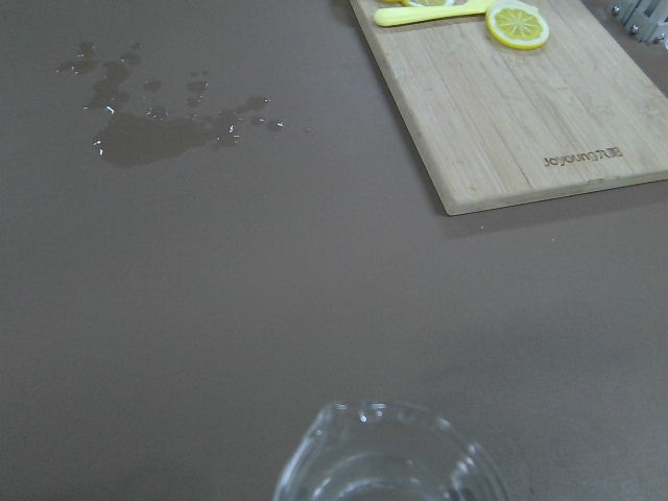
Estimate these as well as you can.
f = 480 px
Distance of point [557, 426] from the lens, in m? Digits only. 0.282
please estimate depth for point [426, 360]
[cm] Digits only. 29.8
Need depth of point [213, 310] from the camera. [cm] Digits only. 30.6
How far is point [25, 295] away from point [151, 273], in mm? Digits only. 76
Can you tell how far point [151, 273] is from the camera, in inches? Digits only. 12.5
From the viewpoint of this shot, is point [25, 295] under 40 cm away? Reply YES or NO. YES
